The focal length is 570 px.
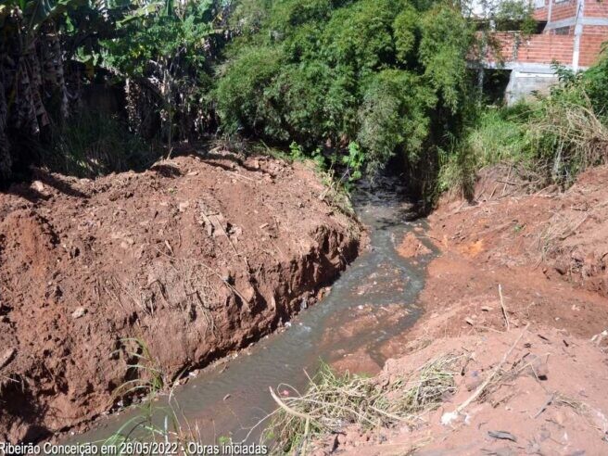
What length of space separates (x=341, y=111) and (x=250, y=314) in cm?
467

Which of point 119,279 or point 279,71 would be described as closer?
point 119,279

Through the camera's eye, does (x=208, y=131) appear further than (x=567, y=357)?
Yes

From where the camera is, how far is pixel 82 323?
254 inches

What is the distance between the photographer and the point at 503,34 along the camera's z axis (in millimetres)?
14614

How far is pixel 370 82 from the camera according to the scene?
1070cm

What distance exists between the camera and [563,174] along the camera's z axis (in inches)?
439

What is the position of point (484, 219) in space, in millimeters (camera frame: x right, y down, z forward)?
(3454, -169, 11038)

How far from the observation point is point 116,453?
426cm

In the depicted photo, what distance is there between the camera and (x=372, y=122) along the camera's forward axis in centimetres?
1047

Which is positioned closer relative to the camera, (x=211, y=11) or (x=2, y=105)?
(x=2, y=105)

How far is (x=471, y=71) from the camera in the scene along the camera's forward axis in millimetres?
12702

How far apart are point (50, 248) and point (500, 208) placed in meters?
8.12

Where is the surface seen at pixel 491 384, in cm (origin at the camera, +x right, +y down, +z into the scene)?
(166, 138, 510)

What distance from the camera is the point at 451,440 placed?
175 inches

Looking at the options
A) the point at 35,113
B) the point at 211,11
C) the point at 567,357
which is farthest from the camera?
the point at 211,11

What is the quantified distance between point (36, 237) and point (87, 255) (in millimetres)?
637

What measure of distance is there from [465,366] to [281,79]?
6.83 metres

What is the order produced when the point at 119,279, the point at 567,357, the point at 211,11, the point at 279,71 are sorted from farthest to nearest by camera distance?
the point at 211,11 → the point at 279,71 → the point at 119,279 → the point at 567,357

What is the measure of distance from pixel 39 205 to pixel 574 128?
9265mm

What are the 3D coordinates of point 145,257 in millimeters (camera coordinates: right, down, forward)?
(-2083, 385, 7441)

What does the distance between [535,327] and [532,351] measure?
1.26m

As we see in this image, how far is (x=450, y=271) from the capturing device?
974cm
